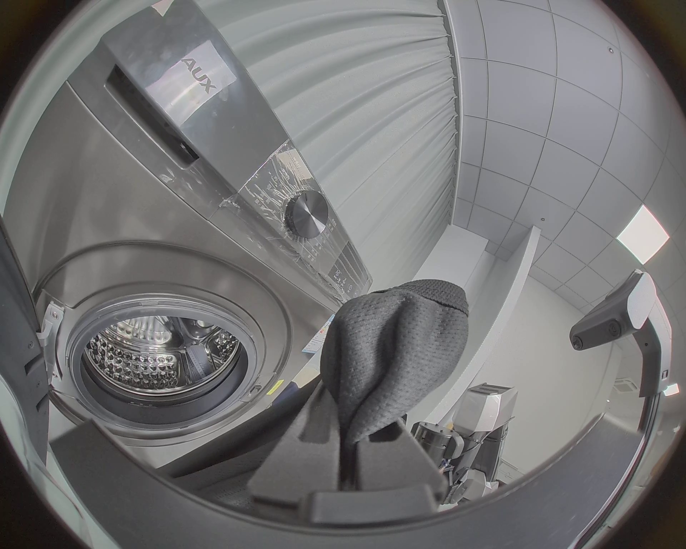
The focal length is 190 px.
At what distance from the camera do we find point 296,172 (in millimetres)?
193

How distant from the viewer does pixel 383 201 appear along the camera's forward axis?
119.2 centimetres

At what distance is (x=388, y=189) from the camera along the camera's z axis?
1.161m

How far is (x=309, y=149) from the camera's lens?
0.666 meters

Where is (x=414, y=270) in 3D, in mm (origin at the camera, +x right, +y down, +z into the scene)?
(966, -46, 2395)

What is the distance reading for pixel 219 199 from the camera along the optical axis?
0.148 metres

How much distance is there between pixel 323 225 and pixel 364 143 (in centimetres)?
87.1

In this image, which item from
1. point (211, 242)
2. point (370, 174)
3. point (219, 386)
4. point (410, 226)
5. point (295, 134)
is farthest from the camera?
point (410, 226)

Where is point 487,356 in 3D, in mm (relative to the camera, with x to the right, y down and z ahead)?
(1341, 756, 1348)

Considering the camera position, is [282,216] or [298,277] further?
[298,277]

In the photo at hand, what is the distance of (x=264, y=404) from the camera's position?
1.269ft

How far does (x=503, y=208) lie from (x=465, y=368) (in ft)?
6.547

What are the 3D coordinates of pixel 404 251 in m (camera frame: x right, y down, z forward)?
(0.636, -0.233, 1.841)

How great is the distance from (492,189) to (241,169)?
2.696 m

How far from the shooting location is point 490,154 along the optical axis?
144.6 cm

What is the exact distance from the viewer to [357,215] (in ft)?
3.504

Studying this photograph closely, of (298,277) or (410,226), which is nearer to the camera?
(298,277)

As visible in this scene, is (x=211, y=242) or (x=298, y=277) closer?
(x=211, y=242)

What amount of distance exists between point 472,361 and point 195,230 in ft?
6.552

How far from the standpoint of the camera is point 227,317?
219 mm

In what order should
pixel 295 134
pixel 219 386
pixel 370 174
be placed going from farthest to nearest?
1. pixel 370 174
2. pixel 295 134
3. pixel 219 386

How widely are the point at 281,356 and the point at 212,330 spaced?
14.21 inches

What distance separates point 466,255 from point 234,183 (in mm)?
3096
